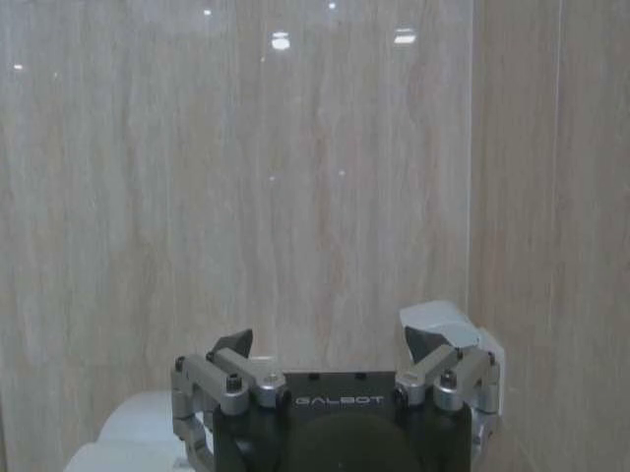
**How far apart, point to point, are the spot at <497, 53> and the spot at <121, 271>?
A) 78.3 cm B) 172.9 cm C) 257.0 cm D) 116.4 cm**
A)

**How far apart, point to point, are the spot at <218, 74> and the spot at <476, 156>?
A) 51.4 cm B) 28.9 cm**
A)

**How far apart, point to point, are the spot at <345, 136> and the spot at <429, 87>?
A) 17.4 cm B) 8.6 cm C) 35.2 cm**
A)

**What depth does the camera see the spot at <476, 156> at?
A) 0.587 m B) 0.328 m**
A)

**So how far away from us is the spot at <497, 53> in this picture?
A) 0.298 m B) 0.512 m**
B)

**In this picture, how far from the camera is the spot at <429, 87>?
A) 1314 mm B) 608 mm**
B)

